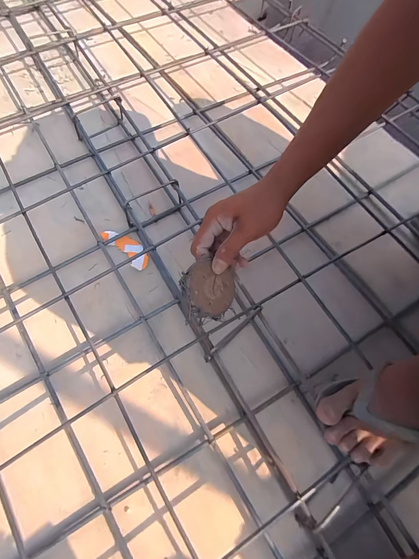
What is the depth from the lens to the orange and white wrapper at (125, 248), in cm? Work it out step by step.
Edge pixels: (105, 230), (146, 266)
Real span across the view ≈ 10.7 cm
Span in the image = sqrt((146 - 105)^2 + (266 - 230)^2) = 55 px
Focal length ≈ 280 px
Distance from the camera = focal length * real span / span in the image = 280 * 10.7 / 55 = 54.5 cm
